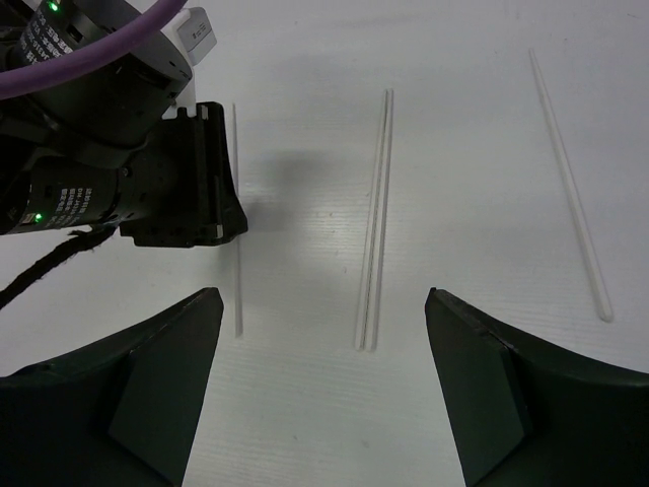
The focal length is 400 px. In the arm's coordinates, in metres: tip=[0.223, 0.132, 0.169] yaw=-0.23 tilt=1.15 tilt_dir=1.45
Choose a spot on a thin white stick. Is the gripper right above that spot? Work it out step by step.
Thin white stick: at (602, 303)
Going straight down, the gripper lands at: (377, 329)
Offset right in the picture: about 0.158 m
Offset up in the picture: about 0.014 m
Picture right, in the arm's axes = (cos(yaw), sin(yaw)) = (cos(-0.23), sin(-0.23)) = (0.974, -0.228)
Picture up, in the arm's axes = (-sin(yaw), cos(yaw)) = (0.228, 0.974)
Move = offset right * picture right + offset up * picture up = 0.158 * (0.974, -0.228) + 0.014 * (0.228, 0.974) = (0.157, -0.022) m
Target = tip + move = (0.223, 0.132) + (0.157, -0.022) = (0.380, 0.110) m
Length of the move = sqrt(0.157^2 + (-0.022)^2) = 0.159 m
Lined up (within 0.02 m)? 0.159 >= 0.02, so no
